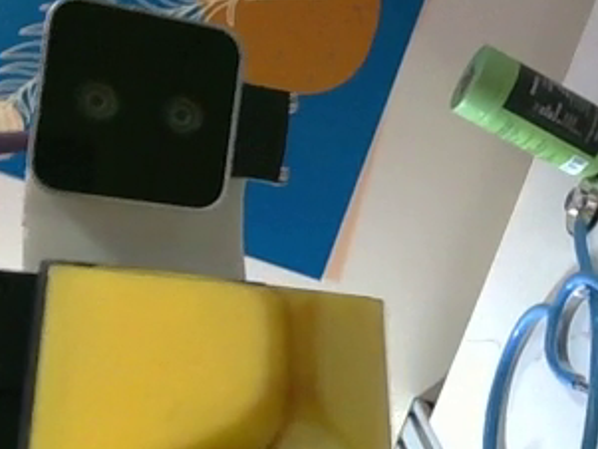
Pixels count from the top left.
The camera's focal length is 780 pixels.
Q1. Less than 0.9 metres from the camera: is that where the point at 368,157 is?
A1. yep

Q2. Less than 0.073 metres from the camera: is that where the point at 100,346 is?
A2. nope

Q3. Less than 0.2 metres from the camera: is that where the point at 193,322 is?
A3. yep

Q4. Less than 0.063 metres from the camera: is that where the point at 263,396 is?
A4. nope

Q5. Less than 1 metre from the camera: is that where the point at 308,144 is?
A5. yep

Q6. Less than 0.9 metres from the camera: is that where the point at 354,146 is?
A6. yep

